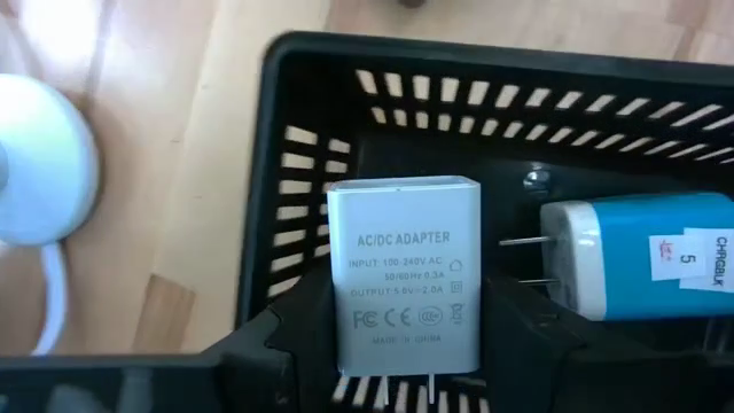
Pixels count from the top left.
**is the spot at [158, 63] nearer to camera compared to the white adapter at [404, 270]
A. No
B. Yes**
A

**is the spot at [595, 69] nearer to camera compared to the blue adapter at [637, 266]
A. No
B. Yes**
B

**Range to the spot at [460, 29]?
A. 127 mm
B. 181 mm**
A

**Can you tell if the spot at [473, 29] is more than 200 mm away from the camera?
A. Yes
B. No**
B

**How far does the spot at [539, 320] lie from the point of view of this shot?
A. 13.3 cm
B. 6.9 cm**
B

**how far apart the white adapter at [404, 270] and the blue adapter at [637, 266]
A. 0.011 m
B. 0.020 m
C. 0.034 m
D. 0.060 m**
D

